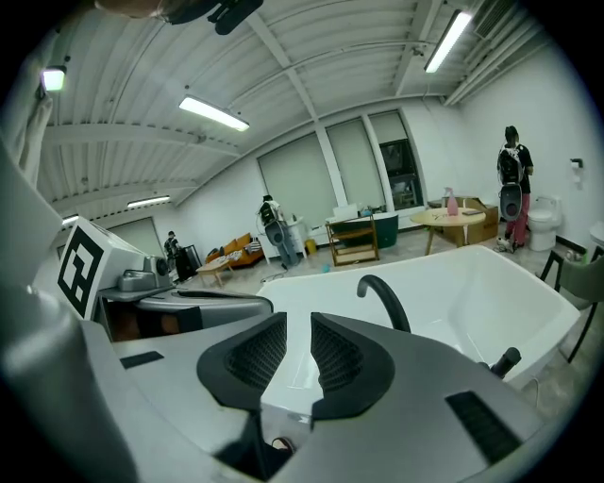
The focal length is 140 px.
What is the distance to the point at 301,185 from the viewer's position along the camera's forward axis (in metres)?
2.95

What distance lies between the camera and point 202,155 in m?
2.35

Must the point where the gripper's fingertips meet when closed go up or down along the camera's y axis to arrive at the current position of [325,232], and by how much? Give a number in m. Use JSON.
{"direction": "up", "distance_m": 0.269}

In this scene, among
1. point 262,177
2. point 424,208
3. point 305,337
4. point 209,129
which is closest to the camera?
point 305,337

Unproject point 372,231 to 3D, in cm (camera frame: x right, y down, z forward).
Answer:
(97.2, -15.1, 182.7)

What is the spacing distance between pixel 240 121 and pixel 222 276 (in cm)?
313.2

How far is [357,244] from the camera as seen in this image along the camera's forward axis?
7.460 feet

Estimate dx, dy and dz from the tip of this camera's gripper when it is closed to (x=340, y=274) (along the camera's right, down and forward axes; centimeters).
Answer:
(24.0, 14.1, 71.8)

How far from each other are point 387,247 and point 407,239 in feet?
1.60

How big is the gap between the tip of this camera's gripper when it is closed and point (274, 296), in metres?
0.91

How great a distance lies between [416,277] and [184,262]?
5.43 metres

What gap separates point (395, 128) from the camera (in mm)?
2107

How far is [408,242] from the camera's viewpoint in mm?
2082

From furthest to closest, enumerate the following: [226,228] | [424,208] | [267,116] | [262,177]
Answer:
[226,228], [262,177], [424,208], [267,116]

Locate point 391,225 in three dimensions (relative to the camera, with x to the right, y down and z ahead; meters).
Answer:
(1.419, -0.263, 2.026)

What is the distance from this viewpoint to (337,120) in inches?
89.50

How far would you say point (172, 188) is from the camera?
271.7cm

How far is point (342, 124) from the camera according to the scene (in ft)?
7.76

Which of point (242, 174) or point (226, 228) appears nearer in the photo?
point (242, 174)

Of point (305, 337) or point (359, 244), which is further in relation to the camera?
point (359, 244)

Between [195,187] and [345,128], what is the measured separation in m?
4.08

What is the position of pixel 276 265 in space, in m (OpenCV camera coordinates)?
(-0.518, 0.475, 2.898)

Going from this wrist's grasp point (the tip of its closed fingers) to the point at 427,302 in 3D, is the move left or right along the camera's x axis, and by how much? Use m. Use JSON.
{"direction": "right", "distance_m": 0.746}

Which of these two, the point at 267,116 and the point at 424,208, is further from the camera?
the point at 424,208

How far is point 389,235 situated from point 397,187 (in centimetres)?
121.2

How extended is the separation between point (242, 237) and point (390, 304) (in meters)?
3.72

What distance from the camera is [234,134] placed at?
2193 millimetres
